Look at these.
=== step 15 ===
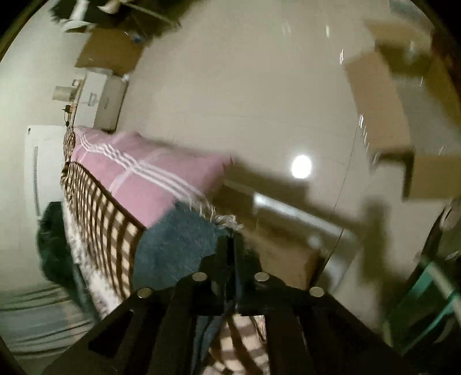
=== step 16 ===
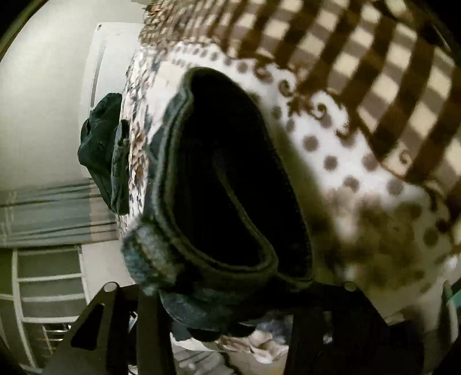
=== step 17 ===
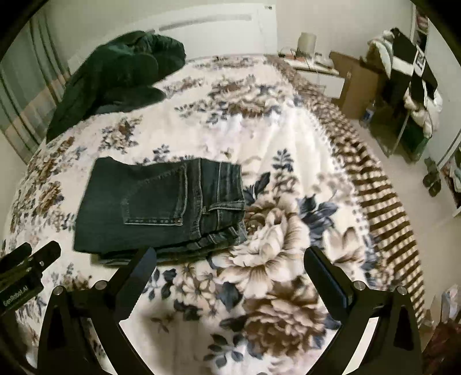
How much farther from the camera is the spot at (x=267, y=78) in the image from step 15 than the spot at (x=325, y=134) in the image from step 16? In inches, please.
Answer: 21.7
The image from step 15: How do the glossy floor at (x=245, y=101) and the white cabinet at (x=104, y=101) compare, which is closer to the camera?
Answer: glossy floor
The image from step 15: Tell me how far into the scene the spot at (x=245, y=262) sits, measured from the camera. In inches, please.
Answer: 3.3
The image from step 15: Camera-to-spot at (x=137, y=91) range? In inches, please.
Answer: 47.6
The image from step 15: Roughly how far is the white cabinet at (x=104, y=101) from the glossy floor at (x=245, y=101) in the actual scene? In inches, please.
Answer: 56.7
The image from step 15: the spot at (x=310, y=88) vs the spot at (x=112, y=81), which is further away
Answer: spot at (x=112, y=81)
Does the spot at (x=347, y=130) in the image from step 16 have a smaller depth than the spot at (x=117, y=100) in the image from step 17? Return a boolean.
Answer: True
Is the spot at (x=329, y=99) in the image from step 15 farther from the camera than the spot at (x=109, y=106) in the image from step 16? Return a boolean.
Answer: False
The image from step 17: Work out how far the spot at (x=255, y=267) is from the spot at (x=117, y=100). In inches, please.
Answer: 41.2
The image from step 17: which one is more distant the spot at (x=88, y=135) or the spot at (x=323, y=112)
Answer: spot at (x=88, y=135)
